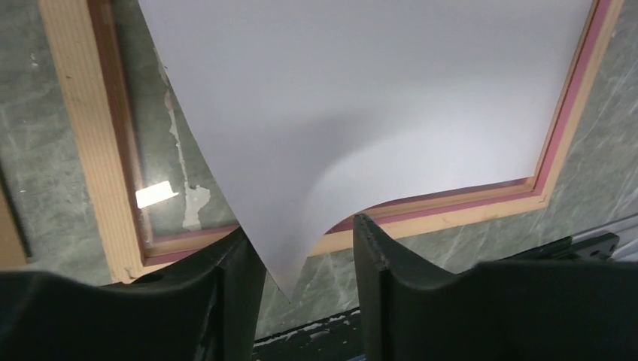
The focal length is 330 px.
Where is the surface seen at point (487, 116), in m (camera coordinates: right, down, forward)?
(0.118, -0.046, 0.235)

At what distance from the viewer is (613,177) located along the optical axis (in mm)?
356

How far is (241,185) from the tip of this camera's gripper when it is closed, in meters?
0.06

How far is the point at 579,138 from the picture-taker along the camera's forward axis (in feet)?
1.00

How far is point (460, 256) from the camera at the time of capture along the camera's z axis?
30.6 centimetres

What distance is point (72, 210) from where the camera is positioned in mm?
166

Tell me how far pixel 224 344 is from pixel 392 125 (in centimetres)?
16.1

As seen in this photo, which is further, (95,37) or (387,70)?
(387,70)

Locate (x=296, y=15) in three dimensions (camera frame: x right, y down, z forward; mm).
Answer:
(-14, -82, 163)

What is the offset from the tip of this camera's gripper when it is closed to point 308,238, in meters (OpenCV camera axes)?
(-0.005, 0.018, 0.051)

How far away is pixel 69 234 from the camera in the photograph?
0.556 feet

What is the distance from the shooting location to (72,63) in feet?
0.42

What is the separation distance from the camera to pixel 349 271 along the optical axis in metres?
0.26

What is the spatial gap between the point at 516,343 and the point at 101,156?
0.17 m

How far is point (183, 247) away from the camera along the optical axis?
18.7cm

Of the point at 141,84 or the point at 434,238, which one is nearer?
the point at 141,84

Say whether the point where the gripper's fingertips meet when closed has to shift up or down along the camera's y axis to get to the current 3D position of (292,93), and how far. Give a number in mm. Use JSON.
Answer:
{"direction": "up", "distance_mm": 65}

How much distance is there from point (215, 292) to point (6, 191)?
14.6cm

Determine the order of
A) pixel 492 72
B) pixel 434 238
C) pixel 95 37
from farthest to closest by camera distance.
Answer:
pixel 434 238 → pixel 492 72 → pixel 95 37

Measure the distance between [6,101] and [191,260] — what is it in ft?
0.41

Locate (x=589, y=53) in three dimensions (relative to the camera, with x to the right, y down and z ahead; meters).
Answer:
(0.197, -0.093, 0.241)

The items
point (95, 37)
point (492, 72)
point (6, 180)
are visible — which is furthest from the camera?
point (492, 72)

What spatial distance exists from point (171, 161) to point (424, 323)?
16.1 centimetres

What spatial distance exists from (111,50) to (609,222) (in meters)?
0.52

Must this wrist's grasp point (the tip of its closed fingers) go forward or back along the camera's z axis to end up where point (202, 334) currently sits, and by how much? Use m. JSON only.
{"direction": "back", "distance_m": 0.081}

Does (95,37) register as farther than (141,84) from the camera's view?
No

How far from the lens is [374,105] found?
197 mm
